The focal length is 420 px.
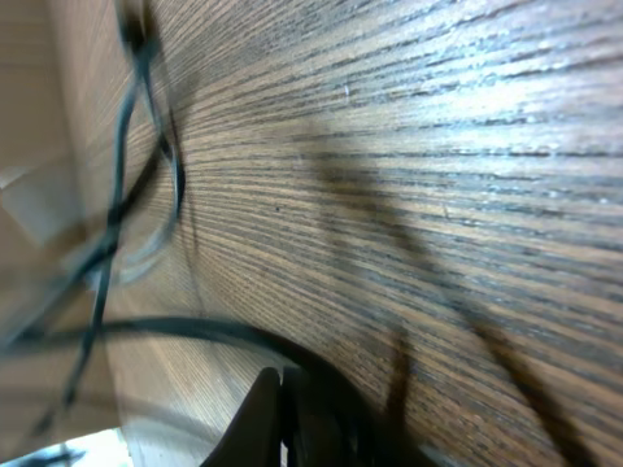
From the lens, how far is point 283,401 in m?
0.080

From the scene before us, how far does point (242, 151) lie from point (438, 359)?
0.067 m

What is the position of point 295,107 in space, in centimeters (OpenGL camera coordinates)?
(-0.3, 2.4, -7.9)

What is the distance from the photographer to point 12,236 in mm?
607

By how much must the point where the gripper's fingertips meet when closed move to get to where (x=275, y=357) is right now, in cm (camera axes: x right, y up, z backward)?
(-0.4, 0.2, -1.6)

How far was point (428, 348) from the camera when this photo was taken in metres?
0.061

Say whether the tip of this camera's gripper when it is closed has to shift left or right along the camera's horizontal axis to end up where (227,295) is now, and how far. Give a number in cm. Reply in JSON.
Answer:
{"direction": "left", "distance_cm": 2.1}

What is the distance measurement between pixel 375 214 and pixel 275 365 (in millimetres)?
63

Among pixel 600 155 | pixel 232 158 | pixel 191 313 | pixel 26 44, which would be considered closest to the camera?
pixel 600 155

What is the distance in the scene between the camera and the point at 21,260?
61.1 centimetres

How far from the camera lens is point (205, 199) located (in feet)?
0.433

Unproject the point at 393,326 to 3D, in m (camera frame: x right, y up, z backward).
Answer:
(0.013, -0.015, -0.067)

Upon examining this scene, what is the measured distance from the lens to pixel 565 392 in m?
0.046

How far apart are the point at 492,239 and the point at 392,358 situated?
1.13 inches

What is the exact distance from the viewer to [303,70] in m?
0.074

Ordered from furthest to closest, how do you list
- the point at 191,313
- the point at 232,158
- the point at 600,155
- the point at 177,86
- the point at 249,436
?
the point at 191,313 → the point at 177,86 → the point at 232,158 → the point at 249,436 → the point at 600,155

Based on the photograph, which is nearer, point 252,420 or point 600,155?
point 600,155

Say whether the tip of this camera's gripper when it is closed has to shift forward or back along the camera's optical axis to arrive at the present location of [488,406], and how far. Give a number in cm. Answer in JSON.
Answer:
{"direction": "back", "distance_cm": 4.0}

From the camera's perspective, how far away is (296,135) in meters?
0.080

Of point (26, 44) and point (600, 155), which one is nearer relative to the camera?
point (600, 155)

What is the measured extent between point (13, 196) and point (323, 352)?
697mm

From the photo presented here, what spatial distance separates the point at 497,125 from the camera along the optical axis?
0.046m

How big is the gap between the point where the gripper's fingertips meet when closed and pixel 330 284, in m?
0.030

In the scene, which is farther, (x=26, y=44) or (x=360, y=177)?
(x=26, y=44)

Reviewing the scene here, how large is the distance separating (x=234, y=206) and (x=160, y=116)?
6.9cm

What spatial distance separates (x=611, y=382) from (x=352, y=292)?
0.040 metres

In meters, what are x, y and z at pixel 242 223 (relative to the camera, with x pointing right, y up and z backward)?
(-0.019, 0.003, -0.111)
